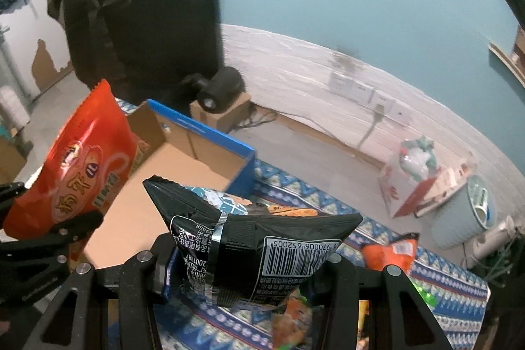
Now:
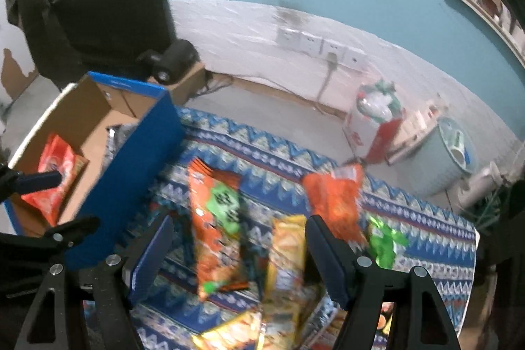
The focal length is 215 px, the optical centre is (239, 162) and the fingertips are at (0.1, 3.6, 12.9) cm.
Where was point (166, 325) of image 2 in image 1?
out of view
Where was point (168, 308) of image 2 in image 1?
out of view
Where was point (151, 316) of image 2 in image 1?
out of view
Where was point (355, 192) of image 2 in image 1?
[409, 265]
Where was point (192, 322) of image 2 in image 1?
out of view
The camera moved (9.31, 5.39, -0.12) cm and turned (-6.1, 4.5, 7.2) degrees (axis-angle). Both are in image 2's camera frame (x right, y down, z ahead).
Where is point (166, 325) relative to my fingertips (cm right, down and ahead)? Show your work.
Same point in image 1: out of view, so can't triangulate
Depth ≈ 20.9 cm
Right of the camera ≈ -9.4 cm
Down from the camera ≈ 21.3 cm
From the fingertips = (right, down, depth) − fingertips = (-9.4, 21.3, 20.9) − (0.1, 3.6, 12.9) = (-9.5, 17.7, 8.0) cm
Is that point where the fingertips would close? no
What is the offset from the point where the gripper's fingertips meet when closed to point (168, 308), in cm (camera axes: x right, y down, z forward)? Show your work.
Same point in image 1: out of view, so can't triangulate
Depth ≈ 22.2 cm
Right of the camera ≈ -9.2 cm
Down from the camera ≈ 19.0 cm
From the fingertips = (right, down, depth) − fingertips = (-9.2, 19.0, 22.2) − (0.1, 3.6, 12.9) = (-9.3, 15.4, 9.3) cm
Is that point where the fingertips would close? no
